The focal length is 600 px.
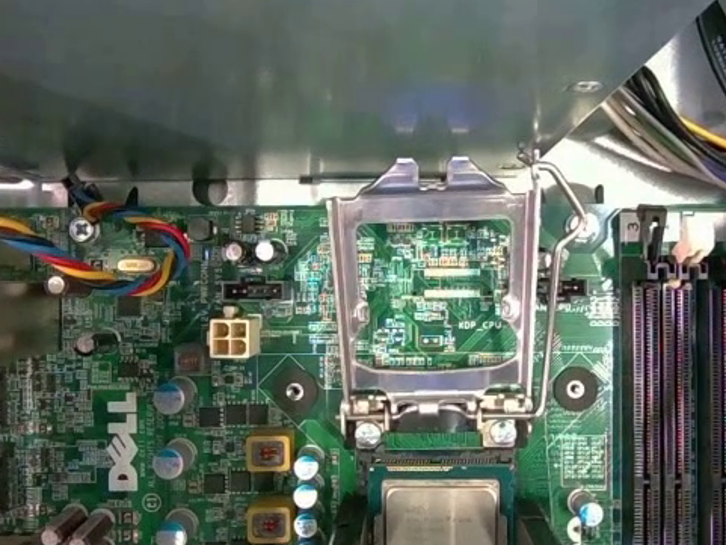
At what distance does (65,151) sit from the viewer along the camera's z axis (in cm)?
13.8

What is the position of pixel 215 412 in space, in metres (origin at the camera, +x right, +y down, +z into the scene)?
(-0.039, 0.038, 0.162)

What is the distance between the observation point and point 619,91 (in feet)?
0.461

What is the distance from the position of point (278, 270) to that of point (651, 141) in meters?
0.103

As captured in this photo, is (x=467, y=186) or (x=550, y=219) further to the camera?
(x=550, y=219)

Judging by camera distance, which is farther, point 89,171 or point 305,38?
point 89,171

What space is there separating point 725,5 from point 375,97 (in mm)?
134

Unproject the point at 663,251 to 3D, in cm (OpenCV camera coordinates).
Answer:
(7.8, -0.6, 14.9)

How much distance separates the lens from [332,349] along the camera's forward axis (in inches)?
6.33

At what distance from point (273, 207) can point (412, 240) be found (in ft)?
0.126

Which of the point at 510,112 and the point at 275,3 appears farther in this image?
the point at 510,112

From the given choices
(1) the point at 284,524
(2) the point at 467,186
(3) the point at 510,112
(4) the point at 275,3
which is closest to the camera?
(4) the point at 275,3

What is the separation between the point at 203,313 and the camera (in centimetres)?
16.3

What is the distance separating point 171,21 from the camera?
0.232 ft

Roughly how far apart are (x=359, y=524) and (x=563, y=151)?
0.372ft

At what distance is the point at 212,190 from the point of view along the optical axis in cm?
17.1

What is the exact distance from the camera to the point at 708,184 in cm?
16.1

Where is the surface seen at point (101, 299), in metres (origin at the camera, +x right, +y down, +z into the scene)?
(-0.070, 0.007, 0.166)

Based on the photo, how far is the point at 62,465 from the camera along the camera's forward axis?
0.164m

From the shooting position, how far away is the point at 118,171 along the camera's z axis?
0.519 feet

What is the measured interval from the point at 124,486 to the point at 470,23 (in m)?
0.149

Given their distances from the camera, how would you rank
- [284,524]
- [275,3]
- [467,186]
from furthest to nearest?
[284,524] → [467,186] → [275,3]

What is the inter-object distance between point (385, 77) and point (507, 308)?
7.9 centimetres
